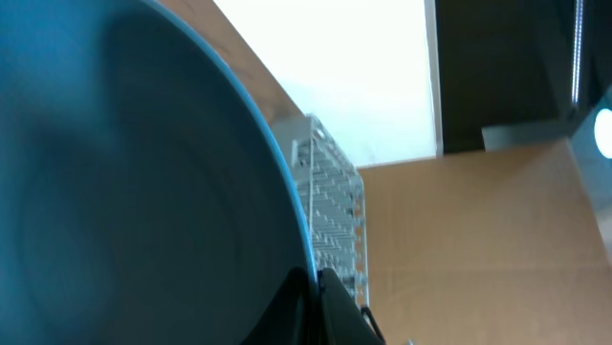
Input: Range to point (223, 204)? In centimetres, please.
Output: about 12.6 centimeters
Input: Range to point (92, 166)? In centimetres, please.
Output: about 14.0 centimeters
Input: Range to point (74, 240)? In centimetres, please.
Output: about 14.2 centimeters
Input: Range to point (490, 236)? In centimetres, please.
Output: about 102.4 centimeters
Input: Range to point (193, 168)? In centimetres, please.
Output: about 12.9 centimeters
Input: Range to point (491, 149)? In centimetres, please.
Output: about 112.4 centimeters
